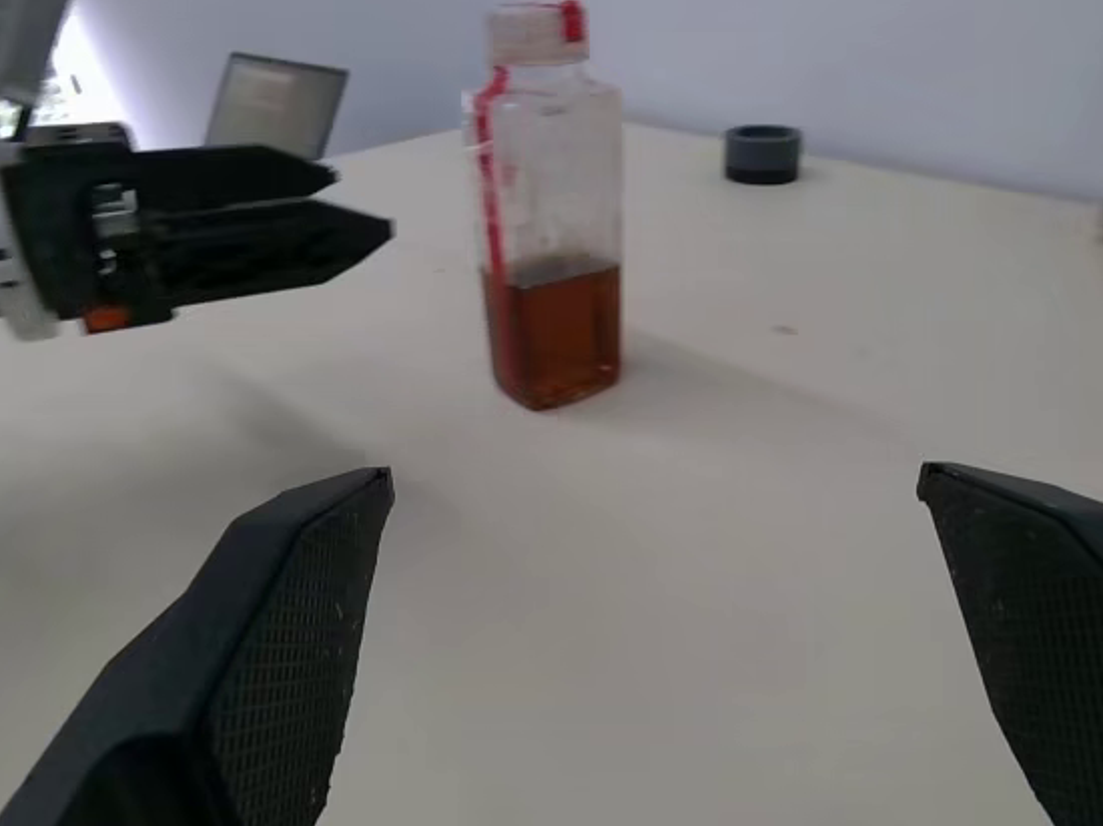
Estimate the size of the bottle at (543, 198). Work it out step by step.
Physical span ≈ 15.7 cm
Edges: (543, 5), (543, 407)
Apparent span = 407 - 5 = 402 px
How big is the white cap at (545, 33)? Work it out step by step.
Physical span ≈ 3.4 cm
Edges: (490, 37), (584, 31)
Apparent span = sqrt((584 - 490)^2 + (37 - 31)^2) = 94 px
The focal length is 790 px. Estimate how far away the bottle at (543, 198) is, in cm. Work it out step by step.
Distance = focal length * physical span / apparent span = 790 * 15.7 / 402 = 30.9 cm
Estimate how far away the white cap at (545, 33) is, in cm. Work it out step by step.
Distance = focal length * physical span / apparent span = 790 * 3.4 / 94 = 28.6 cm
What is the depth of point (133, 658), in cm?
6.1
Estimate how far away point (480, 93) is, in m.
0.288
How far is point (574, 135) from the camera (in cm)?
29.5
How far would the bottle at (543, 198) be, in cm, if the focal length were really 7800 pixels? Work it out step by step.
Distance = focal length * physical span / apparent span = 7800 * 15.7 / 402 = 304.6 cm
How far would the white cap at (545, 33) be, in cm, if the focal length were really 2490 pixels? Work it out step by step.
Distance = focal length * physical span / apparent span = 2490 * 3.4 / 94 = 90.1 cm
